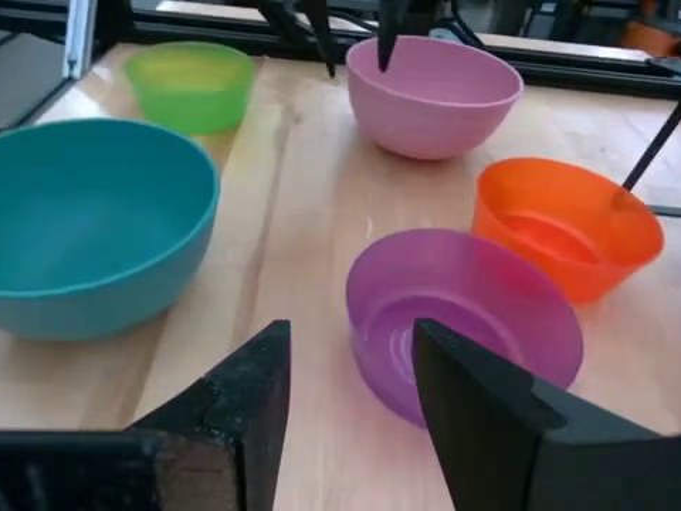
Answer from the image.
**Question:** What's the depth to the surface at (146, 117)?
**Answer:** 0.397 m.

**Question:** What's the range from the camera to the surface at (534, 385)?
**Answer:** 0.074 m.

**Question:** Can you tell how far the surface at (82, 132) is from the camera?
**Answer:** 0.266 m.

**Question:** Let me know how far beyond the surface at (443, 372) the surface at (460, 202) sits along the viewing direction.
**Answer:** 0.281 m.

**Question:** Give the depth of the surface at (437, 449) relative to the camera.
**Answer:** 0.093 m.

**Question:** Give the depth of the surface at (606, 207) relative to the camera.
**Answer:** 0.337 m.

